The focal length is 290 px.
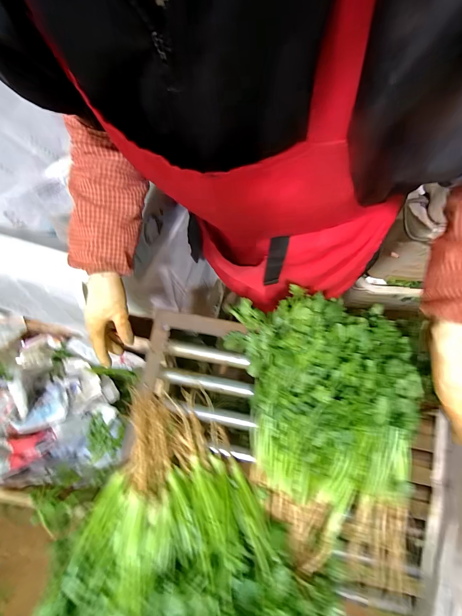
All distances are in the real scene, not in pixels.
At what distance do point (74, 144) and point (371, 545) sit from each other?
66.7cm

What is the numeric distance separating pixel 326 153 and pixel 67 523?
41.08 inches

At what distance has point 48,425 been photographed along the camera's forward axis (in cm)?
86.4

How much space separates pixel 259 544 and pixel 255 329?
0.29 m

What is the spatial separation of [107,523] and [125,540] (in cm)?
3.3

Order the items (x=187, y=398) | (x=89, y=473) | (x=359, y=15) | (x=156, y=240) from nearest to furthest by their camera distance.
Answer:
(x=359, y=15) < (x=187, y=398) < (x=156, y=240) < (x=89, y=473)

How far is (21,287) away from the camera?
22.42 inches

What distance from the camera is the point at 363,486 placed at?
0.40 m

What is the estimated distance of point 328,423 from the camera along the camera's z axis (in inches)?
14.86

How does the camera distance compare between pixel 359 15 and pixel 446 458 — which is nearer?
pixel 359 15

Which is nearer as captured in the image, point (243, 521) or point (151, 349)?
point (243, 521)

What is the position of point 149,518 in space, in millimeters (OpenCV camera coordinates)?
(-104, 269, 370)

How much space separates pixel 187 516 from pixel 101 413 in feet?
2.13

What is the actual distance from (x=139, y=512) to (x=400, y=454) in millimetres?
357

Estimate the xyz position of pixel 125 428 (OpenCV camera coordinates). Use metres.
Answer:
(-0.350, 0.401, 0.968)

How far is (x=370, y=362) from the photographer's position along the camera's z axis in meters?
0.38

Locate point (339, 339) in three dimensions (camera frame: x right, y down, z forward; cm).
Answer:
(15.4, 4.5, 41.2)

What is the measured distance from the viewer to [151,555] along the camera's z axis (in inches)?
14.00

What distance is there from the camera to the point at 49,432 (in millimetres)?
864

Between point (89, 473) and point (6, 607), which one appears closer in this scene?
point (89, 473)

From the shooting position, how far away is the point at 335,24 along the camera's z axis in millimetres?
118

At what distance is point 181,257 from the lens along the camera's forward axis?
2.548 ft

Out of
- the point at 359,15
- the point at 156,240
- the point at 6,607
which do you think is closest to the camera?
the point at 359,15
